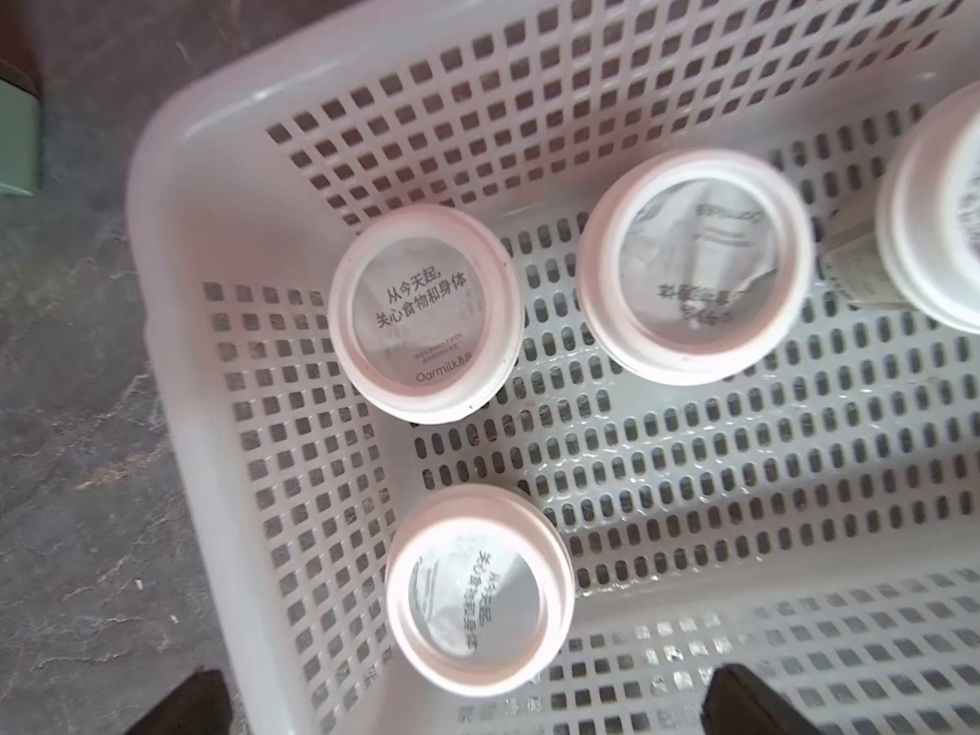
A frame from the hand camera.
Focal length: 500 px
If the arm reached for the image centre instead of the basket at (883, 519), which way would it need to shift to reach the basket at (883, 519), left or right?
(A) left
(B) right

(B) right

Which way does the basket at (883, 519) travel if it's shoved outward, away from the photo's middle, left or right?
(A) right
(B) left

(A) right

